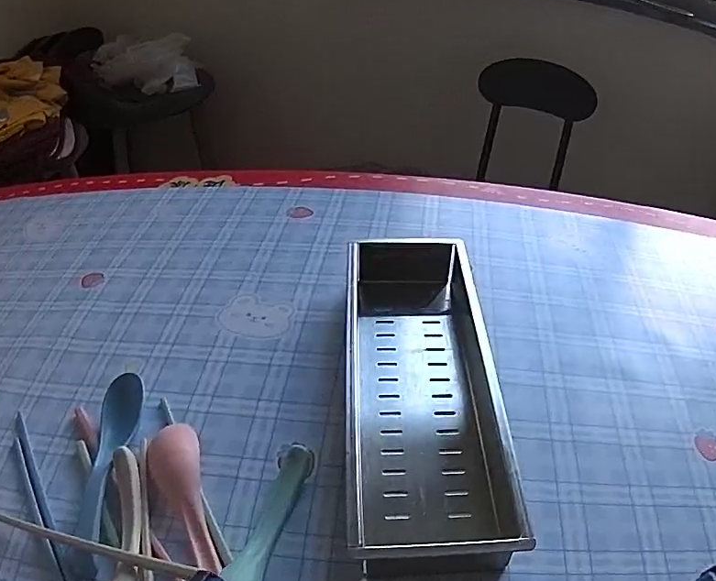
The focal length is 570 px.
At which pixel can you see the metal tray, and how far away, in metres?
(428, 398), 0.390 metres

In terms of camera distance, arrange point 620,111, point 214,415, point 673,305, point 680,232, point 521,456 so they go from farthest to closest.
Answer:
point 620,111 → point 680,232 → point 673,305 → point 214,415 → point 521,456

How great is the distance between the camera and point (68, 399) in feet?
1.30

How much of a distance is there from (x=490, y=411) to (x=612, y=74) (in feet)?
3.82

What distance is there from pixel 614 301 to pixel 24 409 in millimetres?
520

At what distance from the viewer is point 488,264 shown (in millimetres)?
525

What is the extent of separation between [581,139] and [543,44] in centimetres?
26.7

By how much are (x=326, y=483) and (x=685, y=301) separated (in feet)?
1.27

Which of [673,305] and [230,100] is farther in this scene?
[230,100]

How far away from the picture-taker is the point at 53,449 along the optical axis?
0.36 meters

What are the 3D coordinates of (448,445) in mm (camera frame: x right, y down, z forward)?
(59, 101, 356)

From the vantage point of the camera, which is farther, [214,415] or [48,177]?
[48,177]

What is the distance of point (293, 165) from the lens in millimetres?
1432

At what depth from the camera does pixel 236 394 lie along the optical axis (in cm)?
39.8

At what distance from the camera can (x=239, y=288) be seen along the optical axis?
498 millimetres

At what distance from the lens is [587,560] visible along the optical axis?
0.931 ft

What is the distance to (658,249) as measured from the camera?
1.844 feet

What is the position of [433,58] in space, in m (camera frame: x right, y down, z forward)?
(0.152, -0.550, 1.239)
